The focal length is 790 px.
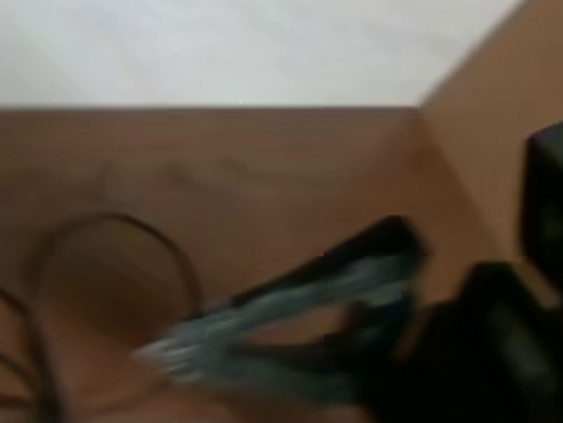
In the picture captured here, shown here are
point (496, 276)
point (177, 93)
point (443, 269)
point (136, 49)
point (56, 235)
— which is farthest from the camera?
point (443, 269)

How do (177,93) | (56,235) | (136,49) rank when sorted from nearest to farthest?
1. (56,235)
2. (136,49)
3. (177,93)

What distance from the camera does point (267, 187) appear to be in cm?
82.9

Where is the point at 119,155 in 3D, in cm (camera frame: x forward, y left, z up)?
(73.5, 14.8, 5.1)

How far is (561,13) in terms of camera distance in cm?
93.8

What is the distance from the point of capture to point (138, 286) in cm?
66.2

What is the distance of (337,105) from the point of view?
99.2 cm

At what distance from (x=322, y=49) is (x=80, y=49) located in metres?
0.284

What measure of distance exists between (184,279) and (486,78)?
0.538m

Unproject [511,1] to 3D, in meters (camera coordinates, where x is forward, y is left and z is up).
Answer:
(0.964, -0.285, 0.261)

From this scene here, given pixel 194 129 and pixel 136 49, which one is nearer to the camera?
pixel 136 49

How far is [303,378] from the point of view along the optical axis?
0.759 ft

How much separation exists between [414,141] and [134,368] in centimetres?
58.3

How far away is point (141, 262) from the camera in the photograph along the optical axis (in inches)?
26.66

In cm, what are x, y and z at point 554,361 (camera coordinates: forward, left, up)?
(20.4, -7.3, -4.0)

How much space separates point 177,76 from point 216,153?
91 mm

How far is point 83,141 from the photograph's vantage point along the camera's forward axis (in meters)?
0.719

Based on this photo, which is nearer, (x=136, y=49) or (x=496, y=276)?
(x=496, y=276)

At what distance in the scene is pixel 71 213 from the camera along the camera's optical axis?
666 millimetres

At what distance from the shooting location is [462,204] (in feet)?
3.427

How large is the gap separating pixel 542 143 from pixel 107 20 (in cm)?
53.5

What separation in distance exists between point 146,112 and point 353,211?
0.258 meters

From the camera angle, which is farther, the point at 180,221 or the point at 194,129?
the point at 194,129
